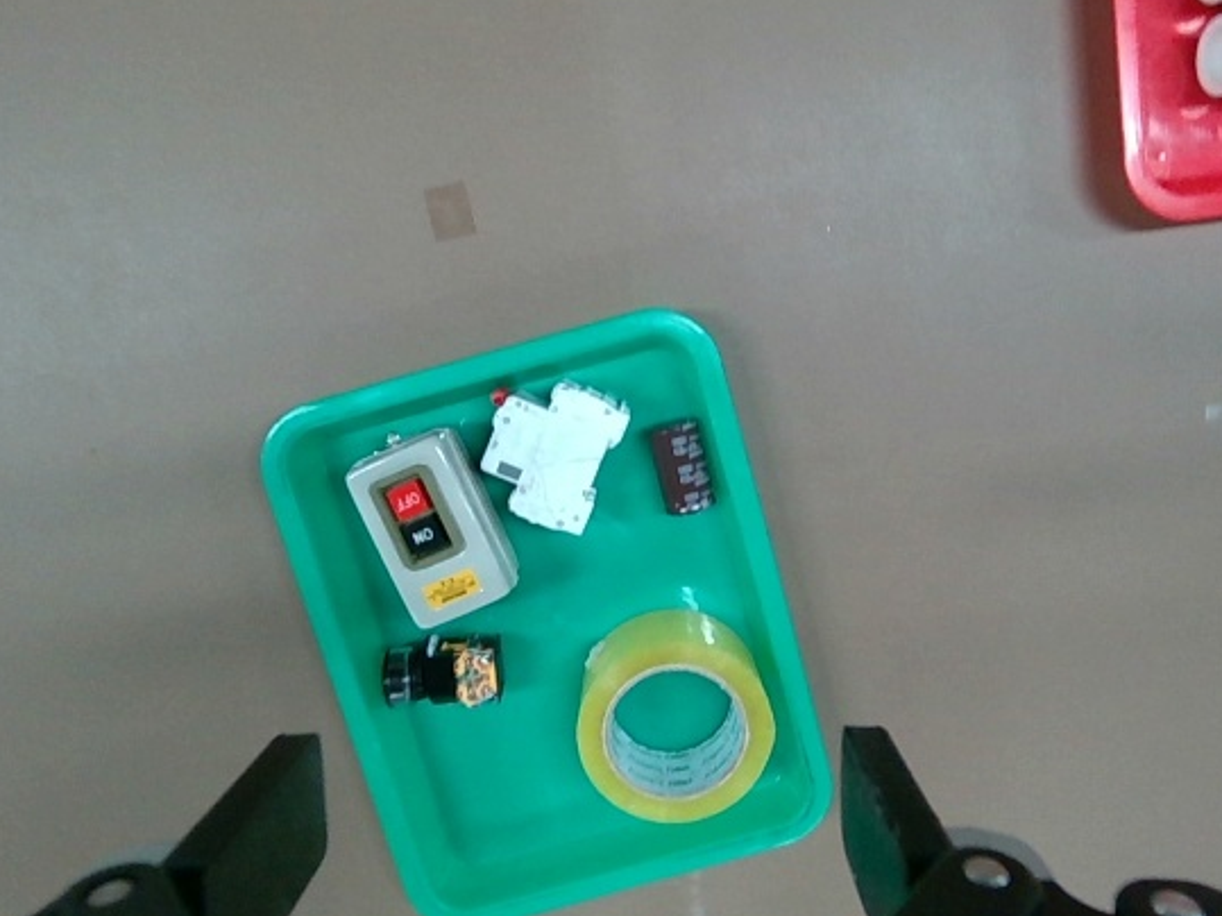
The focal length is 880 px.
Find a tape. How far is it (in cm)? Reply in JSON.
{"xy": [692, 781], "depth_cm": 51.1}
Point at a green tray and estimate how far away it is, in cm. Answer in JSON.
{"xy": [502, 830], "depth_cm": 54.9}
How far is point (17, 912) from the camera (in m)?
0.548
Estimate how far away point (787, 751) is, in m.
0.540
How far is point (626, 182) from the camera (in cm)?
49.4
